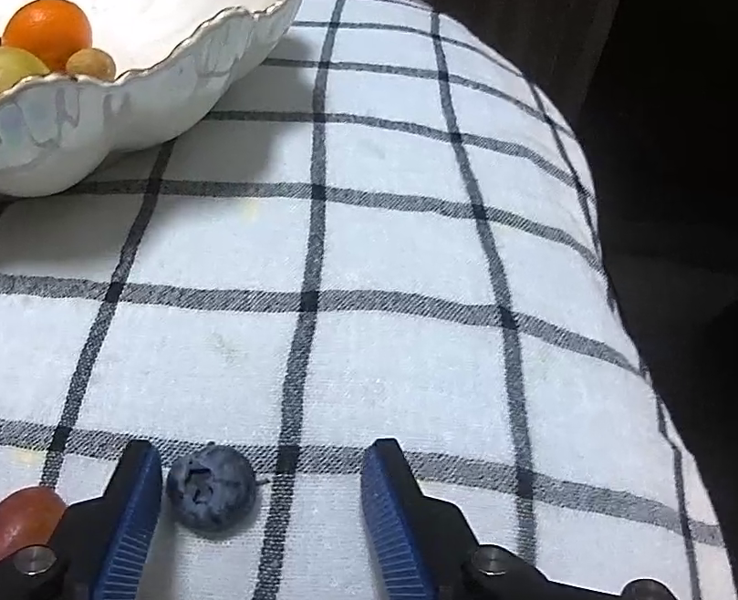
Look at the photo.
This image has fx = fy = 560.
Q: Guess how far the red grape @ 17,525 is from the lens. (Unit: cm) Digits only.
A: 9.9
Q: Guess how far the point at 67,86 is from the lens. (Unit: cm) Digits only.
A: 12.2
Q: Guess how far the bowl @ 36,149 is from the lens. (Unit: cm) Digits only.
A: 13.4
Q: Guess how far the point at 598,73 is from the lens. (Unit: cm) Digits only.
A: 62.5
